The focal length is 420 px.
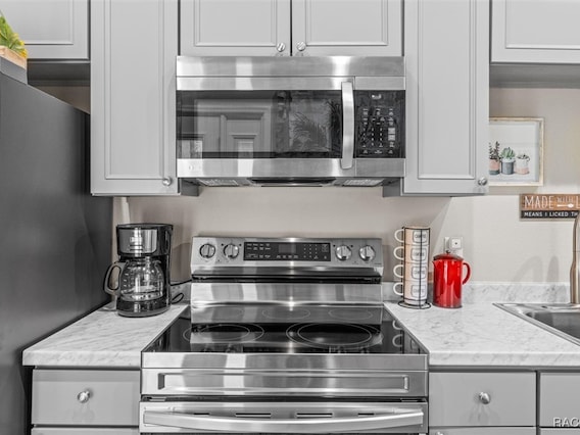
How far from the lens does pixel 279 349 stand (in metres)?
1.28

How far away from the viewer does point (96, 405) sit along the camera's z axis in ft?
4.04

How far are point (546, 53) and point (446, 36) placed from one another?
38cm

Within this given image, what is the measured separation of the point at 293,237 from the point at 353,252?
0.27 meters

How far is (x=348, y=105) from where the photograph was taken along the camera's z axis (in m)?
1.42

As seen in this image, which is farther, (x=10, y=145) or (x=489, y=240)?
(x=489, y=240)

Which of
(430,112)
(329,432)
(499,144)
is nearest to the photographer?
(329,432)

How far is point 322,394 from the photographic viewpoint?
1.20 m

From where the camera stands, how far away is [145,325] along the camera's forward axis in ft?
4.88

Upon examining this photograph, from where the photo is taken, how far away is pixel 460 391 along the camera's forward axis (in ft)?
3.95

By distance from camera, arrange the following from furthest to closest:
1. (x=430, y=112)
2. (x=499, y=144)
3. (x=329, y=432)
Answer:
(x=499, y=144) → (x=430, y=112) → (x=329, y=432)

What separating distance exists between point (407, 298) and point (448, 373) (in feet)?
1.68

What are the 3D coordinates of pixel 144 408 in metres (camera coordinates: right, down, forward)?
(-0.41, 0.54, 1.20)

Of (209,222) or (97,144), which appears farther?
(209,222)

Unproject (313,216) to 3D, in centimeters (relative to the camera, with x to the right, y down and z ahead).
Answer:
(11, 0, 187)

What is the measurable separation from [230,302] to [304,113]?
830 mm

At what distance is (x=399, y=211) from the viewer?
1863mm

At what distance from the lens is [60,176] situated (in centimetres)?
144

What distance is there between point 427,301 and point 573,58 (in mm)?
1070

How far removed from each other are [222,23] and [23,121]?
2.38ft

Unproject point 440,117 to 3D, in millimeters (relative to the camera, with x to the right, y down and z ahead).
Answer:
(540, -357, 1501)

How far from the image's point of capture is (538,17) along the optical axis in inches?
59.5
